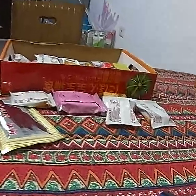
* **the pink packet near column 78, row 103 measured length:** 91 millimetres.
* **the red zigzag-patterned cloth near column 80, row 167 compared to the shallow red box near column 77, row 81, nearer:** The red zigzag-patterned cloth.
